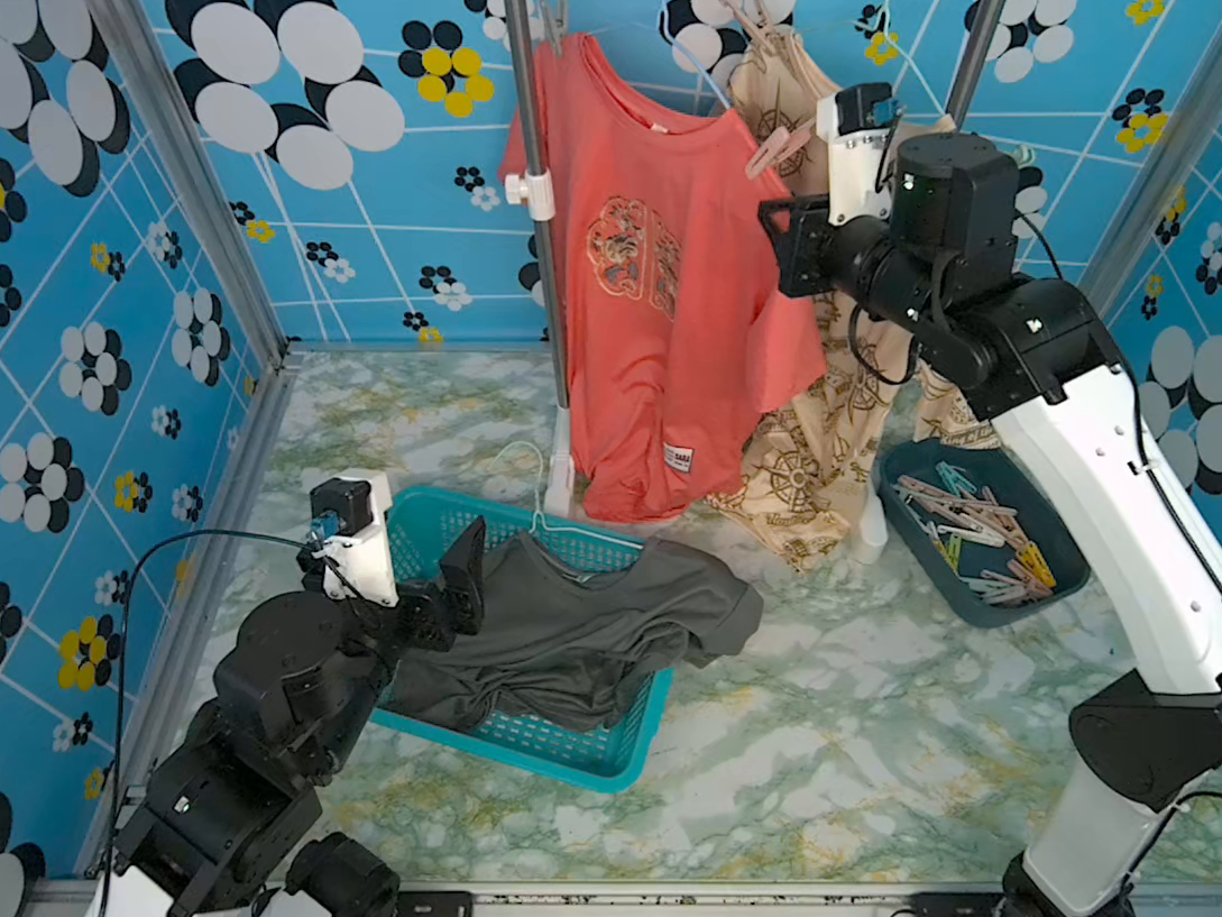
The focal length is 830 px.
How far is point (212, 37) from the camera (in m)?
0.909
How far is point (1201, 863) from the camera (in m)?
0.794
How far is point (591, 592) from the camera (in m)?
0.920
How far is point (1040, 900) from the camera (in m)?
0.654
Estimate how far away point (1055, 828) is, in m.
0.614
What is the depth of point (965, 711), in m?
0.886
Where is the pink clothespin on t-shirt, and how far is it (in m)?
(766, 30), 0.821 m
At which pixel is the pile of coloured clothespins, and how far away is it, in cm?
(973, 532), 101.5 cm
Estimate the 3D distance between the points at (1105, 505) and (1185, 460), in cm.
67.9
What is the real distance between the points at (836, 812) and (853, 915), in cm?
8.9
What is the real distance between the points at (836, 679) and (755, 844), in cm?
19.8
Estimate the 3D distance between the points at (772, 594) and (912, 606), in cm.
16.3
